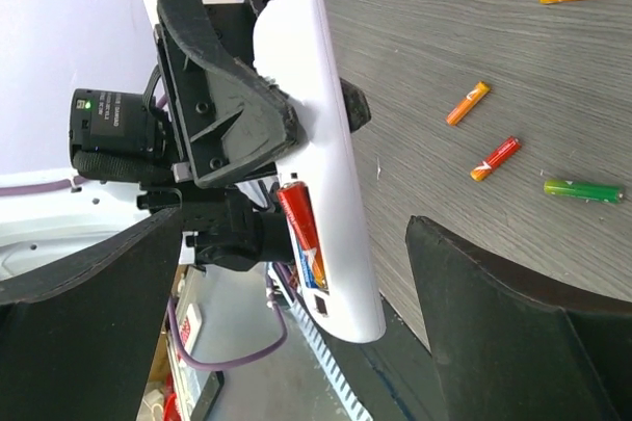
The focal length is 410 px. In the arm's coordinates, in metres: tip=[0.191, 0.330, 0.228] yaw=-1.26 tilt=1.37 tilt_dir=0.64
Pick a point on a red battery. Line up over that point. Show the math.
Red battery: at (300, 229)
Spot straight below the gripper: (582, 255)
Error right in the image ≈ -0.008 m
Error up in the image ≈ -0.001 m
Image right, in the arm's axes = (cos(yaw), sin(yaw)) = (cos(-1.26), sin(-1.26)) = (0.306, -0.952)
Image up, in the arm's axes = (-sin(yaw), cos(yaw)) = (0.952, 0.306)
Move = error right · image right + error up · image up = -0.008 · (0.306, -0.952) + (-0.001) · (0.952, 0.306) = (-0.003, 0.007) m
Target = tip + move = (0.191, 0.330) + (-0.003, 0.007) = (0.188, 0.337) m
Length of the move = √((-0.003)² + 0.007²) = 0.008 m
Lined up to begin with (within 0.02 m)? 0.008 < 0.02, so yes
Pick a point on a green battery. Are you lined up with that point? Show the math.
Green battery: at (582, 191)
Spot straight below the gripper: (582, 255)
Error right in the image ≈ 0.013 m
Error up in the image ≈ 0.037 m
Image right, in the arm's axes = (cos(yaw), sin(yaw)) = (cos(-1.26), sin(-1.26)) = (0.306, -0.952)
Image up, in the arm's axes = (-sin(yaw), cos(yaw)) = (0.952, 0.306)
Move = error right · image right + error up · image up = 0.013 · (0.306, -0.952) + 0.037 · (0.952, 0.306) = (0.039, -0.001) m
Target = tip + move = (0.191, 0.330) + (0.039, -0.001) = (0.230, 0.329) m
Length of the move = √(0.039² + (-0.001)²) = 0.039 m
Lined up (within 0.02 m)? 0.039 ≥ 0.02, so no
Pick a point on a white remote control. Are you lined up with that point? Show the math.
White remote control: at (316, 98)
Spot straight below the gripper: (582, 255)
Error right in the image ≈ 0.018 m (as if seen from straight overhead; perspective puts the point's pixel left of the landing spot)
Error up in the image ≈ 0.042 m
Image right, in the arm's axes = (cos(yaw), sin(yaw)) = (cos(-1.26), sin(-1.26)) = (0.306, -0.952)
Image up, in the arm's axes = (-sin(yaw), cos(yaw)) = (0.952, 0.306)
Move = error right · image right + error up · image up = 0.018 · (0.306, -0.952) + 0.042 · (0.952, 0.306) = (0.045, -0.004) m
Target = tip + move = (0.191, 0.330) + (0.045, -0.004) = (0.236, 0.326) m
Length of the move = √(0.045² + (-0.004)²) = 0.045 m
Lined up (within 0.02 m)? 0.045 ≥ 0.02, so no
